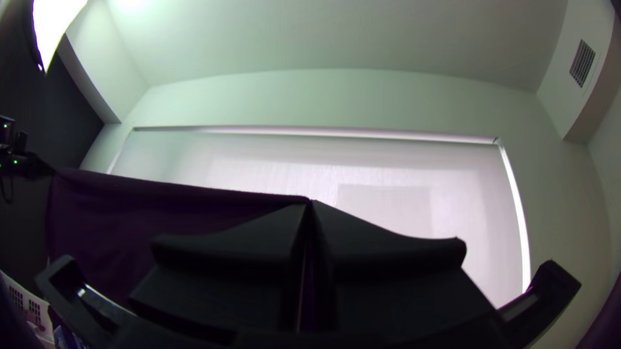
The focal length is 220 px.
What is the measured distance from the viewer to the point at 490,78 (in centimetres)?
83.2

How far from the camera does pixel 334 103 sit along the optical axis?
90.3 centimetres

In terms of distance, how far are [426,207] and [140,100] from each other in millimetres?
1715

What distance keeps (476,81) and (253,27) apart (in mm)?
1151

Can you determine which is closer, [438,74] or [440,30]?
[440,30]

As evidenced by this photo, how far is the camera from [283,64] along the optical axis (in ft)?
3.443

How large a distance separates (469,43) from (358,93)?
60.3 centimetres

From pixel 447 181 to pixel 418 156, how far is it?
146 millimetres

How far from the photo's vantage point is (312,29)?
2.874 feet

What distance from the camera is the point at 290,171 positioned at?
0.760 meters

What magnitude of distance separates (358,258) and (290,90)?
99.4 cm

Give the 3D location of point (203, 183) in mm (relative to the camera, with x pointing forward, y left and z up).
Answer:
(759, 404, -132)

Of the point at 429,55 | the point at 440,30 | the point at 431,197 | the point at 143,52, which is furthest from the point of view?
the point at 143,52

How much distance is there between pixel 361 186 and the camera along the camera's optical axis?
0.704 meters

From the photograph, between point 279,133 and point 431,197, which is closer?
point 431,197

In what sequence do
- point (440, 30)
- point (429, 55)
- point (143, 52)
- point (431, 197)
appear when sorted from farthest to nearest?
point (143, 52)
point (429, 55)
point (440, 30)
point (431, 197)

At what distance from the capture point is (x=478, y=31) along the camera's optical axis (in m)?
0.676

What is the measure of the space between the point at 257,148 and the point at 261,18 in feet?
1.916

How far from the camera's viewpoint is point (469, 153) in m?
0.711

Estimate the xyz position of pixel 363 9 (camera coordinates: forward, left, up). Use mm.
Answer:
(762, -212, 567)

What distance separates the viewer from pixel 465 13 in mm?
640

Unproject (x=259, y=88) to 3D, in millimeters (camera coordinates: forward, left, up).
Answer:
(1026, 247, 289)

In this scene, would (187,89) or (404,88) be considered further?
(187,89)
